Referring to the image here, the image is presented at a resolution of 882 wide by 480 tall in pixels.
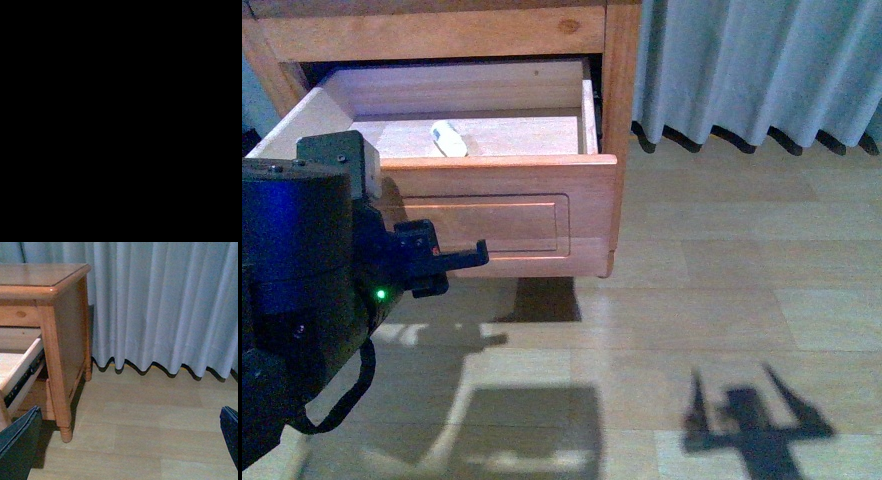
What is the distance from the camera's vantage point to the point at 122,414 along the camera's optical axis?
0.854m

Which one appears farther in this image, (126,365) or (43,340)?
(126,365)

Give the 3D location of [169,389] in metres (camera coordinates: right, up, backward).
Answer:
(0.227, -0.131, -0.991)

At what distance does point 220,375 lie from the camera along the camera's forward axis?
1058 millimetres

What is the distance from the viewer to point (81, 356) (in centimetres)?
84.2

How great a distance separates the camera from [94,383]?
1.013m

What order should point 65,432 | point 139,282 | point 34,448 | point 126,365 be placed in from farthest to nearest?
point 126,365 > point 139,282 > point 65,432 > point 34,448

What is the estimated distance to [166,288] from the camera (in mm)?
908

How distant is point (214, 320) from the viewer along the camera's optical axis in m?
0.926

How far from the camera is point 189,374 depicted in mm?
1104

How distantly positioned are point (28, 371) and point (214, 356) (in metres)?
0.880

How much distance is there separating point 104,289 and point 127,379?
423 mm

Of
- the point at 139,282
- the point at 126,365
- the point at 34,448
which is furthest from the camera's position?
the point at 126,365

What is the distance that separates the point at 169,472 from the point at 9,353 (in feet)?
1.854

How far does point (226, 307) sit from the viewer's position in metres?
0.942

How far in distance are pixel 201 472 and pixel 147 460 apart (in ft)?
0.527

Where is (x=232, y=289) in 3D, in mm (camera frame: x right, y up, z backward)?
(461, 292, -904)

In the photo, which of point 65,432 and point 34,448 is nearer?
point 34,448

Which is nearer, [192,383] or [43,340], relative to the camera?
[43,340]

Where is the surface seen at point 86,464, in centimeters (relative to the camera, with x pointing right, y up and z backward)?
(-9.8, -31.7, -65.9)

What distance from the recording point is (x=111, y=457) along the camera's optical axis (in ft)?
2.244

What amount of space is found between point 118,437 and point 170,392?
0.345m

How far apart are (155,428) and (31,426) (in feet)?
2.503
